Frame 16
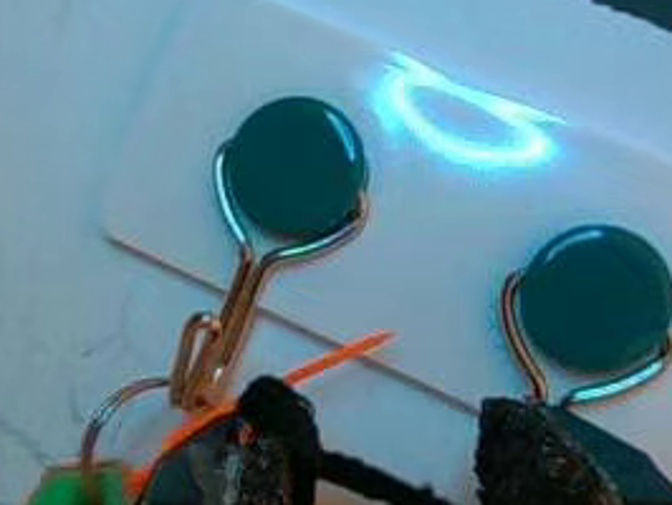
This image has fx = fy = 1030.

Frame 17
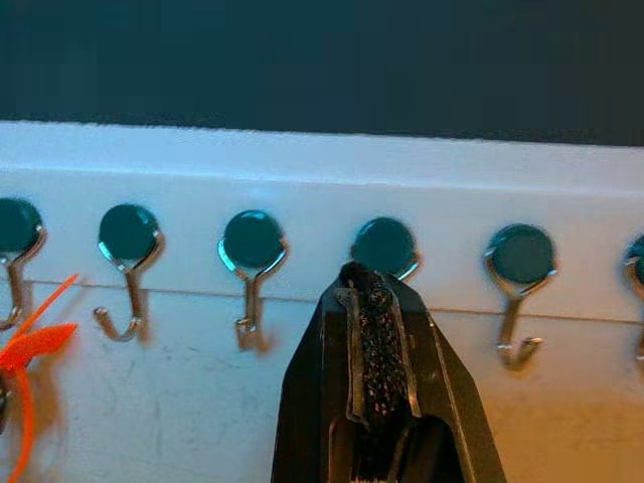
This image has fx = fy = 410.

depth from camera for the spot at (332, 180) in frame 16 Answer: The spot at (332, 180) in frame 16 has a depth from the camera of 141 mm.
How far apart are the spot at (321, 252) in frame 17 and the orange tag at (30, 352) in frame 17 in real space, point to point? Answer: The orange tag at (30, 352) in frame 17 lies at a distance from the spot at (321, 252) in frame 17 of about 107 mm.
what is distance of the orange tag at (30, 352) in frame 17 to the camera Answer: The camera depth at the orange tag at (30, 352) in frame 17 is 140 mm.
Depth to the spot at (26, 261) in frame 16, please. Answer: The spot at (26, 261) in frame 16 sits 156 mm from the camera.
